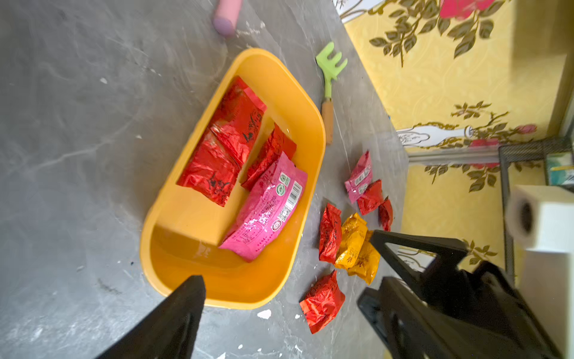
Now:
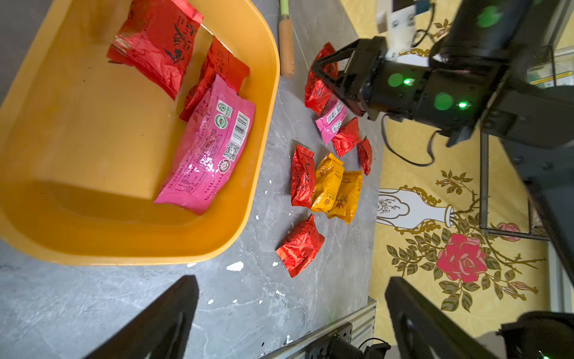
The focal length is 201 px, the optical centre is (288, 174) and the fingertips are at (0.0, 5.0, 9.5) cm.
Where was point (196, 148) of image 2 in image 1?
[258, 210]
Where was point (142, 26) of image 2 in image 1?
[231, 117]
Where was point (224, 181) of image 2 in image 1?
[273, 238]
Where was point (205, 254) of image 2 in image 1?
[251, 303]
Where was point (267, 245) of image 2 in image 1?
[292, 296]
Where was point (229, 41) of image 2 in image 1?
[285, 124]
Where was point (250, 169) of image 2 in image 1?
[295, 228]
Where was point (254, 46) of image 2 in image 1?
[305, 126]
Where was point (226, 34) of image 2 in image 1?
[283, 119]
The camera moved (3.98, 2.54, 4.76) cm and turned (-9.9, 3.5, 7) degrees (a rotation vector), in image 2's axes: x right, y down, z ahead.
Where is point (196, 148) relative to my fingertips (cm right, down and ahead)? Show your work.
Same point in image 1: (258, 210)
Lens distortion: small
With the camera's turn undone = (258, 210) rotated by (9.9, -3.5, -7) degrees = (248, 179)
Shift in x = 248 − 196 = 52 px
Pixels from centre = 248 − 288 = -40 px
Depth = (focal length × move right − pixels from centre × move ahead) / shift = (201 × 3.98 − (-40) × 4.76) / 52 = (799.98 − (-190.4)) / 52 = 990.38 / 52 = 19.0 cm
Right of the camera ≈ -8.7 cm
Down from the camera ≈ -2.3 cm
Offset = (right, down, depth) − fingertips = (-8.7, -2.3, 19.0) − (0.0, 5.0, 9.5) = (-8.7, -7.3, 9.5) cm
If I closed now, would that point be between the fingertips? no
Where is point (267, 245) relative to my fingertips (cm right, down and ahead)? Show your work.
Same point in image 1: (292, 296)
Lens distortion: small
With the camera's turn undone = (292, 296) rotated by (9.9, -3.5, -7) degrees = (291, 252)
Shift in x = 291 − 267 = 24 px
Pixels from centre = 291 − 288 = 3 px
Depth = (focal length × move right − pixels from centre × move ahead) / shift = (201 × 3.98 − 3 × 4.76) / 24 = (799.98 − 14.28) / 24 = 785.7 / 24 = 32.7 cm
Right of the camera ≈ -3.4 cm
Down from the camera ≈ 10.9 cm
Offset = (right, down, depth) − fingertips = (-3.4, 10.9, 32.7) − (0.0, 5.0, 9.5) = (-3.4, 5.9, 23.2) cm
If I closed now, would that point be between the fingertips? no
